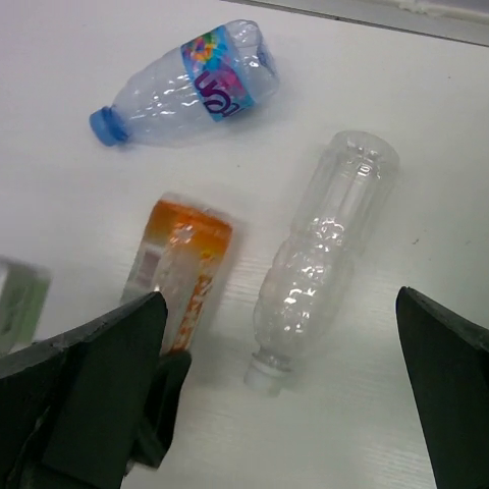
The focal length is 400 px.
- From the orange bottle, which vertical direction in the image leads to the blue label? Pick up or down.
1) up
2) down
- 1) up
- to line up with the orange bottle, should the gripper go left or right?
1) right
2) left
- 2) left
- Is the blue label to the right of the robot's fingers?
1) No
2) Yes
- 1) No
